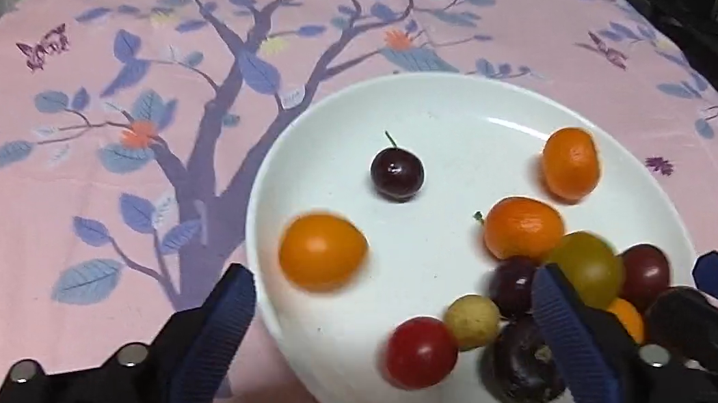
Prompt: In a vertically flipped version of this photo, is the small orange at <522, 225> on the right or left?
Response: right

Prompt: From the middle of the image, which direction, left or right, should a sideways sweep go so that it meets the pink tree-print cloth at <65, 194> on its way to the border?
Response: left

